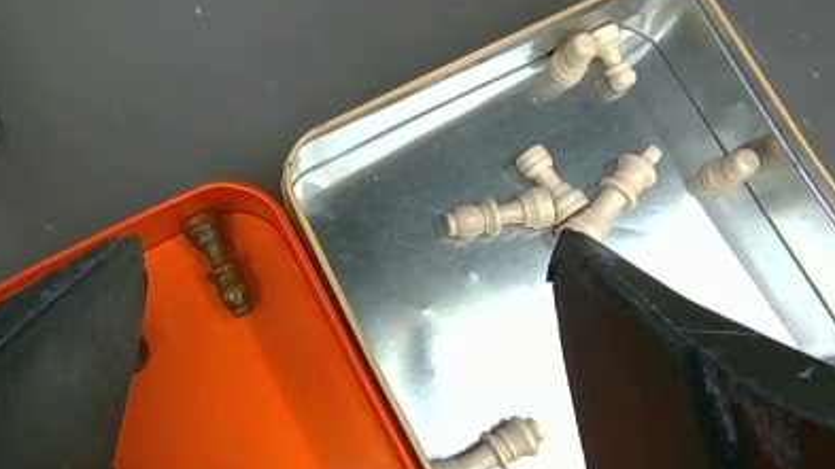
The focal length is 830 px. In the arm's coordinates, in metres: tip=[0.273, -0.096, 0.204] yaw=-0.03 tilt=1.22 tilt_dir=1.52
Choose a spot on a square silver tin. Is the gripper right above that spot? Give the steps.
Square silver tin: at (808, 276)
Where the gripper would land: (328, 360)
Offset right in the image: about 0.198 m
Offset up in the image: about 0.033 m
Image right, in the arm's axes = (cos(yaw), sin(yaw)) = (cos(-0.03), sin(-0.03)) = (1.000, -0.030)
Image up, in the arm's axes = (-sin(yaw), cos(yaw)) = (0.030, 1.000)
Move = offset right * image right + offset up * image up = 0.198 * (1.000, -0.030) + 0.033 * (0.030, 1.000) = (0.199, 0.027) m
Goal = tip + move = (0.273, -0.096) + (0.199, 0.027) = (0.472, -0.069) m
Distance to move = sqrt(0.199^2 + 0.027^2) = 0.201 m
Lined up (within 0.02 m)? 0.201 >= 0.02, so no
